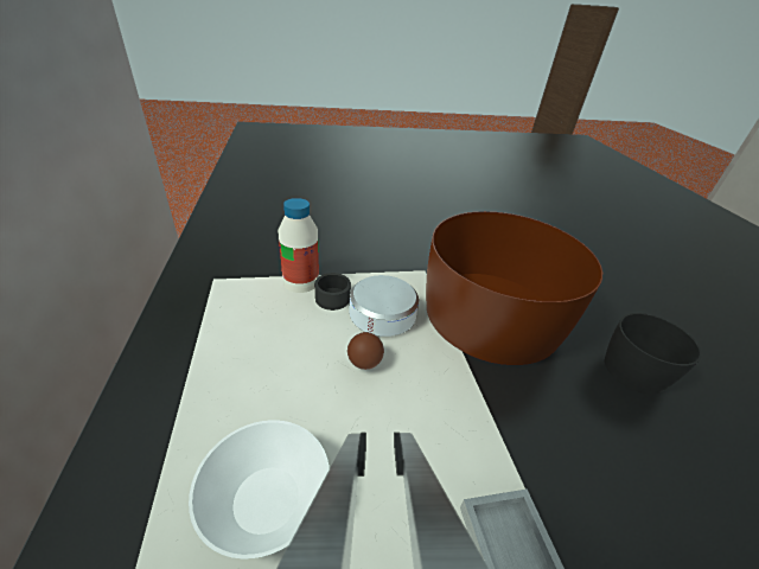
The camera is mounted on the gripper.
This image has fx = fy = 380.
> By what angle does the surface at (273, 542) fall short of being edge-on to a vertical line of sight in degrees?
36°
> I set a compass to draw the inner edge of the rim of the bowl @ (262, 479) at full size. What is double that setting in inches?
4 inches
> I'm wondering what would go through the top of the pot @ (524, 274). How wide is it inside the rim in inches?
7 inches
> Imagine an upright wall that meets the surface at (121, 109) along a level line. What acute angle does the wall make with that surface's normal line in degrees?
90°
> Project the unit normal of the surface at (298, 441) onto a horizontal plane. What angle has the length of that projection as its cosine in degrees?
34°
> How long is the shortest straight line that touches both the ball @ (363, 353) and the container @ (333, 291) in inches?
3 inches
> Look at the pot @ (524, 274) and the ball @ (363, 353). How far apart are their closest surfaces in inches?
3 inches
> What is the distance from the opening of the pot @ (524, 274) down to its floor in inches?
4 inches
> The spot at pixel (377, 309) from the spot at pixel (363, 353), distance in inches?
3 inches
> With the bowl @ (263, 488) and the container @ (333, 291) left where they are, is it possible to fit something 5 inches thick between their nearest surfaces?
yes
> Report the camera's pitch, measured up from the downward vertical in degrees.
53°
